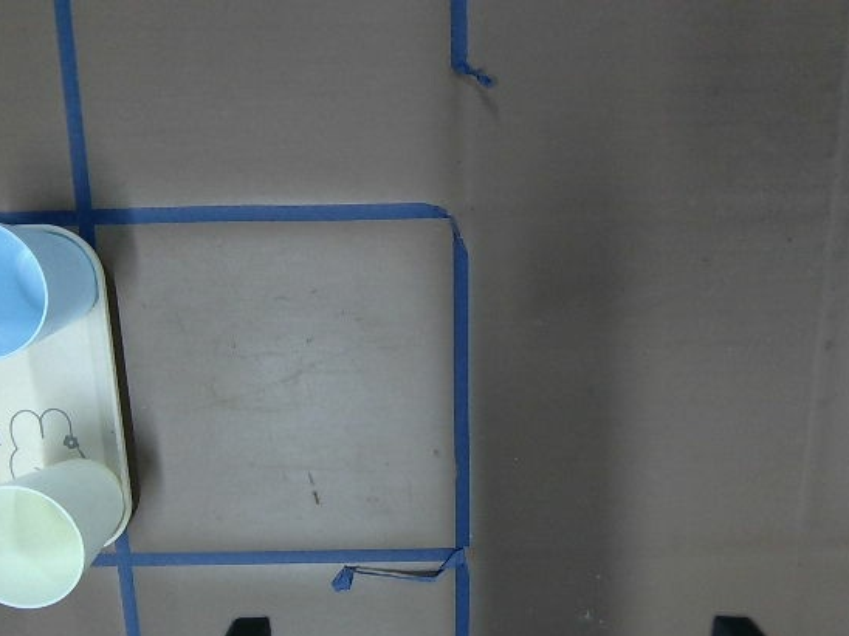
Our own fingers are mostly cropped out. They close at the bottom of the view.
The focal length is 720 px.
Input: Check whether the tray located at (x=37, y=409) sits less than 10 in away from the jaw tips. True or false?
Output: False
